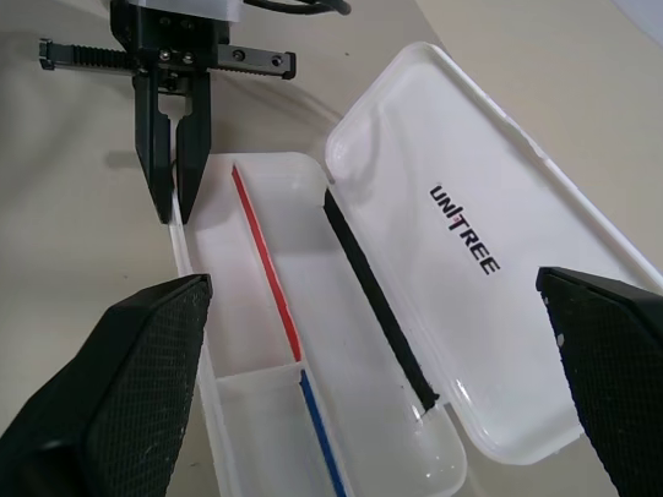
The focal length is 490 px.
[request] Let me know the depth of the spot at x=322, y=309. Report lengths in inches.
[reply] Approximately 8.9 in.
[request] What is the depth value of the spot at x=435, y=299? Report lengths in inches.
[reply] It's about 8.3 in away.
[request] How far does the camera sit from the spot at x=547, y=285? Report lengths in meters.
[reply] 0.100 m.
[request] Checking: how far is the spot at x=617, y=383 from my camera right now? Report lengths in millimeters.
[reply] It's roughly 74 mm from the lens.
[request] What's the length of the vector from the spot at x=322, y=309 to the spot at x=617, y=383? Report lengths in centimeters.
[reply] Estimated: 15.9 cm.
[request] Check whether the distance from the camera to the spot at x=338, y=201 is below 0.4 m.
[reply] Yep
